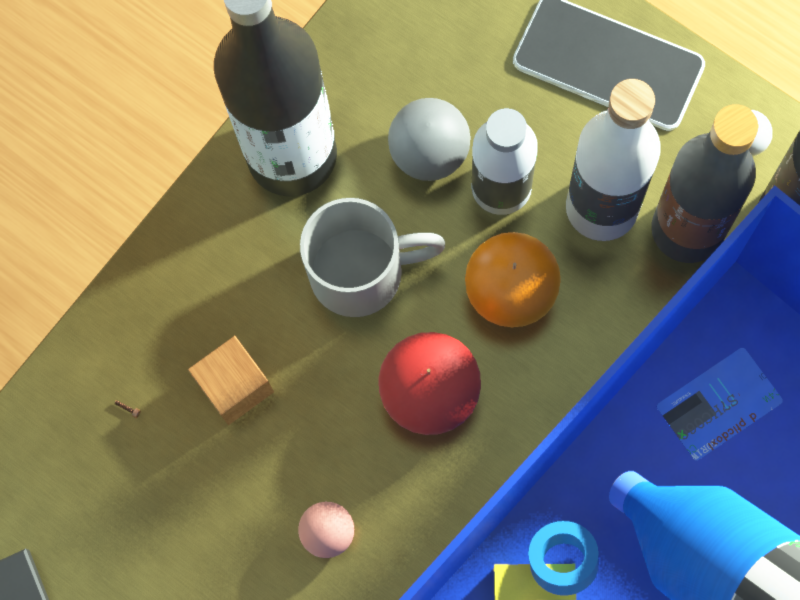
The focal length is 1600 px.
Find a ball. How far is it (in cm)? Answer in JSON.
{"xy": [326, 529], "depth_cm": 120.6}
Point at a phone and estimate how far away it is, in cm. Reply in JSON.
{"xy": [606, 59], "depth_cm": 133.3}
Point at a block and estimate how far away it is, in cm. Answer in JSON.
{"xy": [231, 380], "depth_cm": 123.5}
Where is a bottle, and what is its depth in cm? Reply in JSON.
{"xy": [614, 164], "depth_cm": 114.9}
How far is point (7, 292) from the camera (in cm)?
208.7
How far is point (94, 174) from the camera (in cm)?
212.5
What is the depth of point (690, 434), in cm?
125.4
